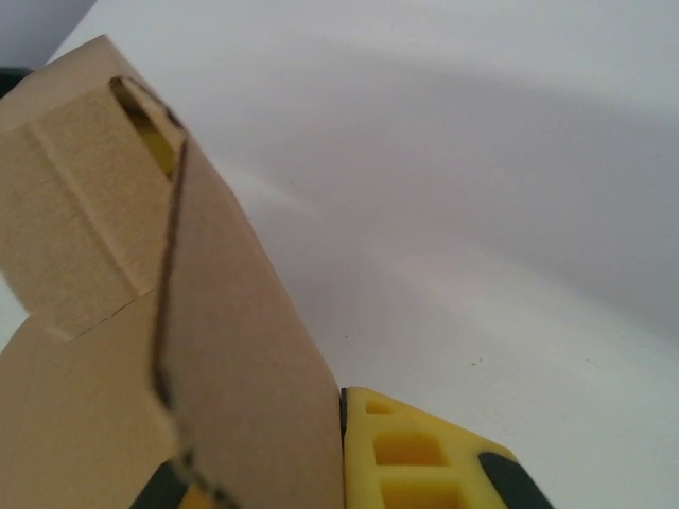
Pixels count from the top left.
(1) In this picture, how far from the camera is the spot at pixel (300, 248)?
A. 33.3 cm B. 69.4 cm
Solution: A. 33.3 cm
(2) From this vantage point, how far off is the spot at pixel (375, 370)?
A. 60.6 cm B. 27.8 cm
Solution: B. 27.8 cm
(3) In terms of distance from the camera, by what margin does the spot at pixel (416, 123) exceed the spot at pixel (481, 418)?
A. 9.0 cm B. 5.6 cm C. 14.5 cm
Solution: A. 9.0 cm
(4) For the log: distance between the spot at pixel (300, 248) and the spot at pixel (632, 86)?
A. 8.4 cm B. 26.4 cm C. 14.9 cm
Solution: B. 26.4 cm
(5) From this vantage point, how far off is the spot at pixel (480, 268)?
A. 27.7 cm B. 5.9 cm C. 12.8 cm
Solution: A. 27.7 cm
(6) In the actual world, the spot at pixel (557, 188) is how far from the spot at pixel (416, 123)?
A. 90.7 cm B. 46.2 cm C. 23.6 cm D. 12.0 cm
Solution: D. 12.0 cm
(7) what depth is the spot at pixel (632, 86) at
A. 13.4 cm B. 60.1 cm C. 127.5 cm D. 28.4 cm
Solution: D. 28.4 cm
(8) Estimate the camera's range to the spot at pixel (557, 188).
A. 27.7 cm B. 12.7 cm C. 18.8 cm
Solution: A. 27.7 cm
